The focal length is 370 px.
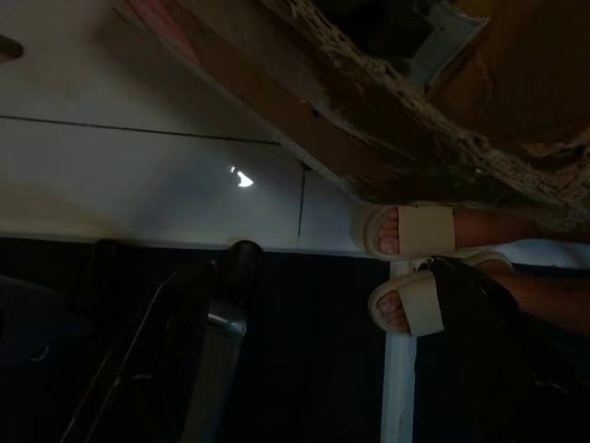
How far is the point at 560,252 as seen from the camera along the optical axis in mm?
665

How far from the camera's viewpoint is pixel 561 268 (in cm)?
66.5

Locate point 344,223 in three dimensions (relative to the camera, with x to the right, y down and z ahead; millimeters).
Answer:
(86, 13, 651)

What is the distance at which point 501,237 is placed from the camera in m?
0.575

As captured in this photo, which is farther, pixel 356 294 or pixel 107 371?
pixel 356 294

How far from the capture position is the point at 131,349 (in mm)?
70

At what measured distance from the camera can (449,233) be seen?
589mm

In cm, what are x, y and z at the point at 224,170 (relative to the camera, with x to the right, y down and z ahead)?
(-12.2, -8.0, 64.5)

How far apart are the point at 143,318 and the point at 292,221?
0.573m

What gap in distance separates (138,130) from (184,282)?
62.1 centimetres

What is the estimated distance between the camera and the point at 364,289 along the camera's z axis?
2.123ft

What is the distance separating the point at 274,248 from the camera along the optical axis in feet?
2.114

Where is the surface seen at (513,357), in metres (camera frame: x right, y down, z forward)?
(0.041, 0.027, 0.070)

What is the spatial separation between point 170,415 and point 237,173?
1.940 feet

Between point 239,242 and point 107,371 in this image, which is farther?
point 239,242

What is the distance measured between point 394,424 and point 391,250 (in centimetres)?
30.3

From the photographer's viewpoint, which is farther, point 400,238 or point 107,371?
point 400,238

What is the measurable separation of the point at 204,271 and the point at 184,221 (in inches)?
22.13

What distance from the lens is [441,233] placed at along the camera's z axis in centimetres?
58.8

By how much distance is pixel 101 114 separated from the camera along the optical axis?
632 mm

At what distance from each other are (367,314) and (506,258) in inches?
10.03
